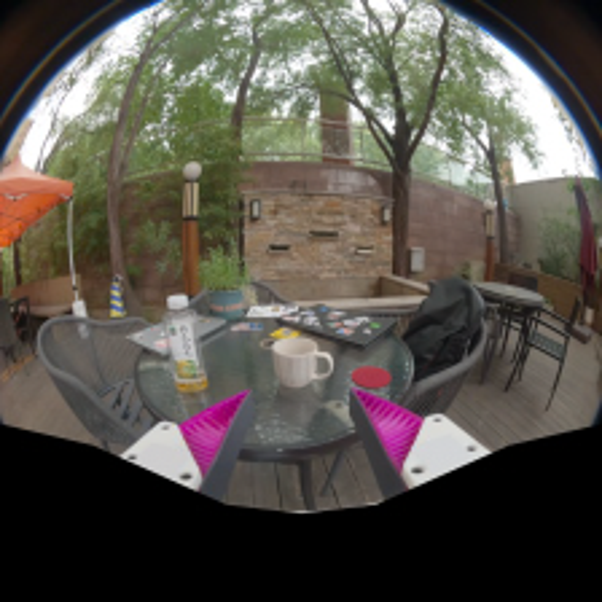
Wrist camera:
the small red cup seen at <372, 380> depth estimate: 0.47 m
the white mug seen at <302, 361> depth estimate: 0.43 m
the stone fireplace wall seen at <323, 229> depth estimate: 3.71 m
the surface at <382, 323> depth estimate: 0.76 m
